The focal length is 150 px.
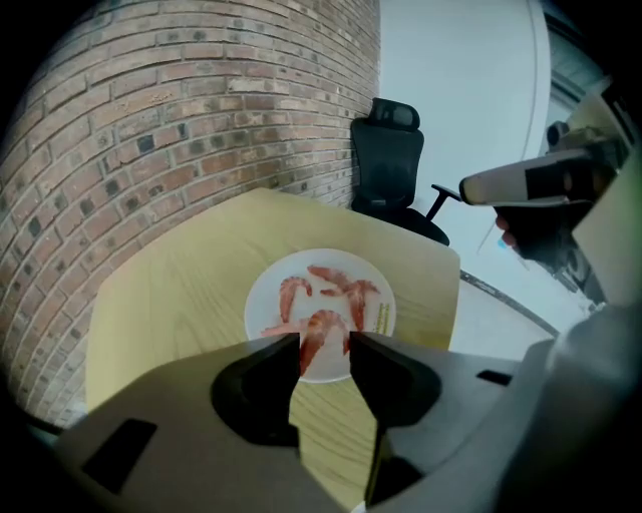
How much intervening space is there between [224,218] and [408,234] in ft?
1.350

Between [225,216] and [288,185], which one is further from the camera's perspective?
[288,185]

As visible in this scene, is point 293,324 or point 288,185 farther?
point 288,185

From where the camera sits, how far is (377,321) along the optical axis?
13.3 centimetres

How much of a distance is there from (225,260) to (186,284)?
0.238ft

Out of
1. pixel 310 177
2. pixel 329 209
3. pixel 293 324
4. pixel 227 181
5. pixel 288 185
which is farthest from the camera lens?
pixel 310 177

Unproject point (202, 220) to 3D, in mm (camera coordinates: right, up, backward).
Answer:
(-325, 99, -336)

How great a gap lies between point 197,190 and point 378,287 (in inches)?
20.75

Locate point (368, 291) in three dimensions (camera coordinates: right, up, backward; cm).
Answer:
(4.9, -3.7, -16.0)

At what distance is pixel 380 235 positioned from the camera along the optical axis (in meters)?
0.250

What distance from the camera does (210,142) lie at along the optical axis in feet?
1.016

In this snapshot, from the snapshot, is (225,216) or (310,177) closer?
(225,216)

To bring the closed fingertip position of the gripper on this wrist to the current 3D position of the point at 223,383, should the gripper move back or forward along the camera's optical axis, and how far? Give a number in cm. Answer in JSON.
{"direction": "back", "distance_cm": 7.5}

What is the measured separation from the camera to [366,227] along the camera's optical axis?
0.269 metres

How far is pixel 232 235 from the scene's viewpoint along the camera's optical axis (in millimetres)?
269

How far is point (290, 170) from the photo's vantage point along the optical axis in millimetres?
584

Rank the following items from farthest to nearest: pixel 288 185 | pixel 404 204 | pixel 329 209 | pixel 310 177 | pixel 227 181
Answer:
pixel 404 204
pixel 310 177
pixel 288 185
pixel 227 181
pixel 329 209

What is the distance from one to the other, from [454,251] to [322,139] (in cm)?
73.5

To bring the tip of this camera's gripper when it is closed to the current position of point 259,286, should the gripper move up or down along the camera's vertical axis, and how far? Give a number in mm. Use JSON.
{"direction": "up", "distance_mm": 21}

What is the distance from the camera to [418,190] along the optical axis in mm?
1032

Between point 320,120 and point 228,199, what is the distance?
0.548 m

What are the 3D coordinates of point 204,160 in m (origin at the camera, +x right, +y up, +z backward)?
(-0.344, 0.281, -0.324)

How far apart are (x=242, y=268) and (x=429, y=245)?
0.993 ft

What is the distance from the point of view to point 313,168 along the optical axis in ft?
2.221

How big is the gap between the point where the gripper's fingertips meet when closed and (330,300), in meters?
0.050

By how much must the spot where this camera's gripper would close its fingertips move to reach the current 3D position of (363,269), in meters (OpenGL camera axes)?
(0.041, 0.040, -0.072)

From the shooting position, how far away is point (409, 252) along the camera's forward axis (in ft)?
0.710
